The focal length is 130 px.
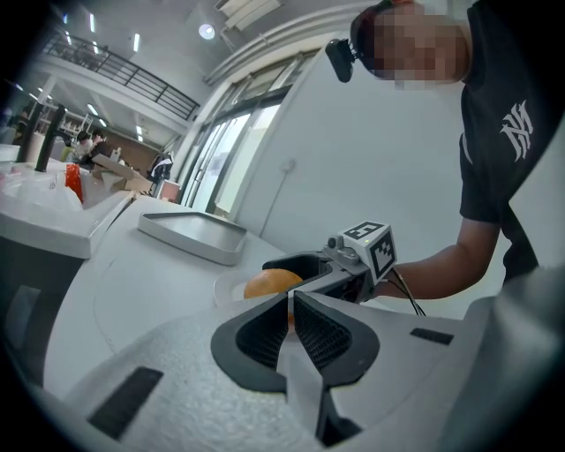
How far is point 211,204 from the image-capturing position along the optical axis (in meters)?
1.801

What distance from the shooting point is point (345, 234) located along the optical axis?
8.41 inches

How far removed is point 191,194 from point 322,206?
2635mm

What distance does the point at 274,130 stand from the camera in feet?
3.301

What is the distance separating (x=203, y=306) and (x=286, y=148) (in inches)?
39.92

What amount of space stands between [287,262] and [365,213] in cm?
53.4

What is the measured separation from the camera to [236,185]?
166.4 cm

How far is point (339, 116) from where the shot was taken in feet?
2.367

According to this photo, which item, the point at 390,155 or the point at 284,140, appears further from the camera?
the point at 284,140

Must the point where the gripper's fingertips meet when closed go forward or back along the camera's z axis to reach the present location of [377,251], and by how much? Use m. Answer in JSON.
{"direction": "forward", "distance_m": 0.048}

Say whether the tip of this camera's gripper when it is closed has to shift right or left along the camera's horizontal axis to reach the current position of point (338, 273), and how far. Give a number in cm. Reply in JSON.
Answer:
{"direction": "right", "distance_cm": 6.2}

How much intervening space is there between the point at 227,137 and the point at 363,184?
256.8 centimetres

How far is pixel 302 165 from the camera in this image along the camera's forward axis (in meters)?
0.805

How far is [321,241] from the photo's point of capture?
0.664 m

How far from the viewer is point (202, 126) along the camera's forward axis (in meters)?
3.134

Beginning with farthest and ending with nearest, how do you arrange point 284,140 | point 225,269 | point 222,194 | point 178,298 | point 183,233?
point 222,194, point 284,140, point 183,233, point 225,269, point 178,298

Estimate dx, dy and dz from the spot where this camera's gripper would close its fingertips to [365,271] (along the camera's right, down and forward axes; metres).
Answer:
(0.098, 0.007, 0.043)

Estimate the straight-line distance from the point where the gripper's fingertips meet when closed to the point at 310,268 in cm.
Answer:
12.3

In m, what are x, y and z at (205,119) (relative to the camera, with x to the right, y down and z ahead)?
(-2.509, -3.350, 3.172)

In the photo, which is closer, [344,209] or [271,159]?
[344,209]

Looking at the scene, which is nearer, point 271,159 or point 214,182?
point 271,159

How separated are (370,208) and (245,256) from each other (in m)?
0.581

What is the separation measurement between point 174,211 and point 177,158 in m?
4.138

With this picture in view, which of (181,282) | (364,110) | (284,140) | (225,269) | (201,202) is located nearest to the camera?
(181,282)

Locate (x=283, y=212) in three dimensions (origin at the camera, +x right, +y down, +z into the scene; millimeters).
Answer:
(-6, -81, 813)

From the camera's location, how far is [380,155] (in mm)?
567

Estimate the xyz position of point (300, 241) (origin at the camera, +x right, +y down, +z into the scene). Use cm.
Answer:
(8.6, 8.7, 72.2)
